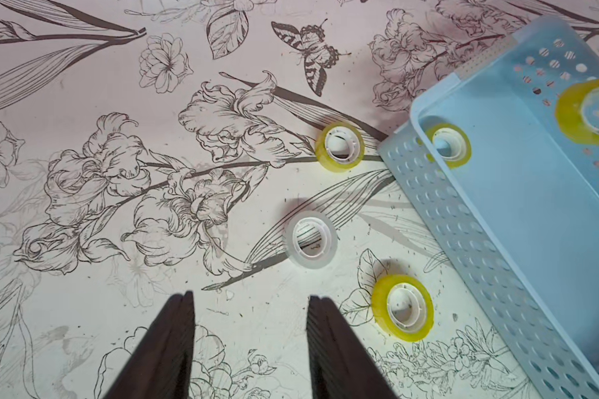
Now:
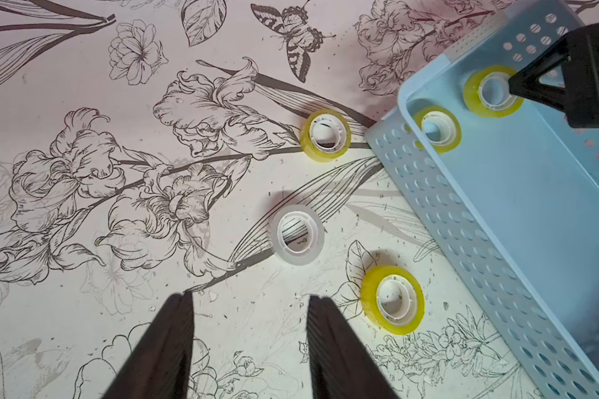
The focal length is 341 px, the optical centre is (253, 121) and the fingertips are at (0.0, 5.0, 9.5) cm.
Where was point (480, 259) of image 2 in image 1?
[488, 271]
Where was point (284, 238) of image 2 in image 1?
[298, 242]
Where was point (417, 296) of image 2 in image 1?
[427, 305]
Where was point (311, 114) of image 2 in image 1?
[326, 127]
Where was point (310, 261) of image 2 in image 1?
[323, 266]
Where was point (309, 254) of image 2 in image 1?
[322, 259]
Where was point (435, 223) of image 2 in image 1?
[444, 235]
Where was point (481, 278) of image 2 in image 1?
[490, 290]
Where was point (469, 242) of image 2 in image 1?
[478, 253]
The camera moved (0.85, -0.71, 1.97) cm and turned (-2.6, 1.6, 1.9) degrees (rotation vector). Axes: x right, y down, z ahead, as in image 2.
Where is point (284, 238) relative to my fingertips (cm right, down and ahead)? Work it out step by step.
Match in image 1: (298, 242)
Lens distortion: small
Without the rotation = (298, 242) rotated by (2.6, -1.6, -1.9) degrees = (291, 223)
Disparity in y = 223 - 238 = -15 px
Pixels from centre = 223 - 121 = 102 px
Depth = (focal length * move down - pixels from centre * move ahead) / disparity = (341 * (-0.71) - 102 * 1.97) / (-15) = (-242.11 - 200.94) / (-15) = -443.05 / (-15) = 29.5 cm
Right of the camera ~ 2.7 cm
Down from the camera ~ 9.5 cm
From the fingertips = (right, down, depth) - fingertips = (2.7, 9.5, 29.5) - (0.0, 5.0, 9.5) = (2.7, 4.5, 20.0) cm
Between the fingers? no
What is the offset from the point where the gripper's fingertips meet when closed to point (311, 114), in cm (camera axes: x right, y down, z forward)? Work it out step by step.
Match in image 1: (326, 127)
Lens distortion: small
Without the rotation = (326, 127) rotated by (2.6, -1.6, -1.9) degrees = (316, 109)
Disparity in x = 316 - 311 = 5 px, too small to triangulate
Depth ~ 32.3 cm
Right of the camera = (x - centre x) * depth / focal length = (311 - 253) * 32.3 / 341 = 5.5 cm
Down from the camera = (y - centre y) * depth / focal length = (114 - 121) * 32.3 / 341 = -0.7 cm
From the fingertips = (right, down, depth) - fingertips = (5.5, -0.7, 32.3) - (0.0, 5.0, 9.5) = (5.5, -5.7, 22.8) cm
Between the fingers? no
